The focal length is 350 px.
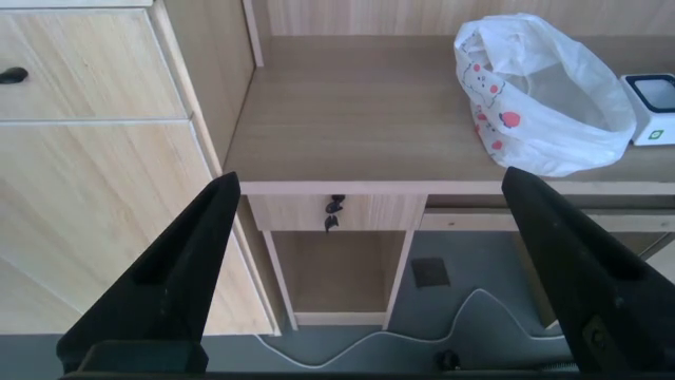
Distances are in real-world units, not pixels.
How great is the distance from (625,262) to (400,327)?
40.99 inches

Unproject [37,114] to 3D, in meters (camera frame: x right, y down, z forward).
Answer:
(-0.363, -0.105, 0.414)

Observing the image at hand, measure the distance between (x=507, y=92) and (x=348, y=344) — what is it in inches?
32.18

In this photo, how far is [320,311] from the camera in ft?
3.179

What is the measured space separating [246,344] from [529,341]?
2.772ft

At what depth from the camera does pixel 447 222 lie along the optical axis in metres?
0.612

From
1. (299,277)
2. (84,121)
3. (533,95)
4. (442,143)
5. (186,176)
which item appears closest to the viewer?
(84,121)

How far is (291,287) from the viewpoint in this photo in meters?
0.902

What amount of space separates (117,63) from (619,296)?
451 millimetres

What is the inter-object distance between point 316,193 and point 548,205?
0.430 meters

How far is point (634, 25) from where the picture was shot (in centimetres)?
80.6

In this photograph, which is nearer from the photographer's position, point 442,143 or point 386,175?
point 386,175

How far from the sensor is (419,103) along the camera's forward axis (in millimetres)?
634

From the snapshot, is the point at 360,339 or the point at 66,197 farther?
the point at 360,339

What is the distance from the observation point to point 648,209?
0.608 meters

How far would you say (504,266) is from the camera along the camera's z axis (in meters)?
1.164

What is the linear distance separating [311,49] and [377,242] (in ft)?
1.992

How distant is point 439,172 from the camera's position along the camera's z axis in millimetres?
526

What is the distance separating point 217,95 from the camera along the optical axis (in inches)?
19.70

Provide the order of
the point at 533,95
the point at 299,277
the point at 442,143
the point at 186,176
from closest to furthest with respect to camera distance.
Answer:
1. the point at 186,176
2. the point at 442,143
3. the point at 533,95
4. the point at 299,277

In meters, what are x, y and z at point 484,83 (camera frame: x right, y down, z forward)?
(0.219, -0.173, 0.510)

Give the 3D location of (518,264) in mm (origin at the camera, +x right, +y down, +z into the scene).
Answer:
(614, 217, 1170)
